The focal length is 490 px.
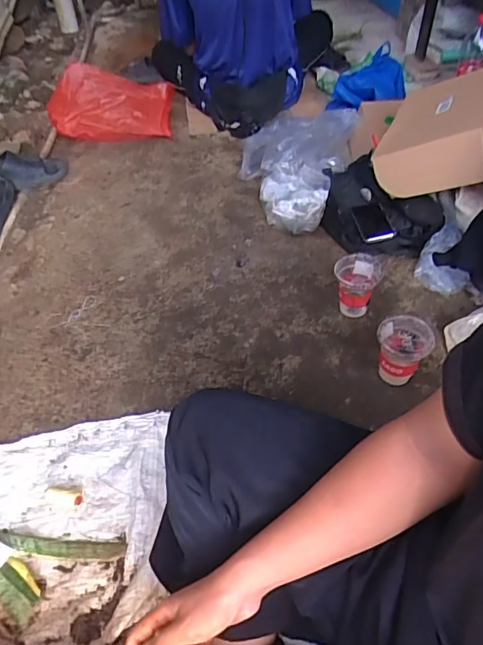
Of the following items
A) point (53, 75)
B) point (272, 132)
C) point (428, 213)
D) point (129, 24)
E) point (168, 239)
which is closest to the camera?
point (428, 213)

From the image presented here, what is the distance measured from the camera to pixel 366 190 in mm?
1330

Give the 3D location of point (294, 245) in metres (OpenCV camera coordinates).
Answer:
(0.135, -0.194, 1.235)

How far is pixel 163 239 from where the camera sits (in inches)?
50.29

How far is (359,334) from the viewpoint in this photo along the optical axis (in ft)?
3.314

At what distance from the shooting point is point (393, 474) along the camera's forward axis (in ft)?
1.459

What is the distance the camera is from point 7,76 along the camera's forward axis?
67.33 inches

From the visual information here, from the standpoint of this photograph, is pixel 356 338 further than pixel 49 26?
No

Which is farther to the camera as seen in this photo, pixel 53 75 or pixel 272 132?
pixel 53 75

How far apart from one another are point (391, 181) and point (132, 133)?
95.0cm

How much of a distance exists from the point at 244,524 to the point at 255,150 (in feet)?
3.827

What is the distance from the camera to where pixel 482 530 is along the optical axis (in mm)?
353

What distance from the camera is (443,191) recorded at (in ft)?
3.587

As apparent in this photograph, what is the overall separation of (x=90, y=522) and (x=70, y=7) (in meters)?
1.958

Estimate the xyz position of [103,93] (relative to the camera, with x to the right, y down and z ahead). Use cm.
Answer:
(-45.0, -74.5, 158.9)

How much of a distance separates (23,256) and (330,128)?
3.080 ft

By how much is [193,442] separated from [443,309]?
0.735m

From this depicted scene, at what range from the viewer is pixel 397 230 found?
1187mm

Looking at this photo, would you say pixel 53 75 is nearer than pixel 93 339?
No

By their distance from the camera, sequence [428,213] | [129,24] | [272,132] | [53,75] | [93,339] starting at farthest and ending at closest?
[129,24] → [53,75] → [272,132] → [428,213] → [93,339]

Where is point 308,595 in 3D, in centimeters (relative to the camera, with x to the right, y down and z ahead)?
(7.0, 28.8, 51.4)

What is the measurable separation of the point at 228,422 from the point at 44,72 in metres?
1.969

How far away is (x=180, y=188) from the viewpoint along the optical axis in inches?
58.56
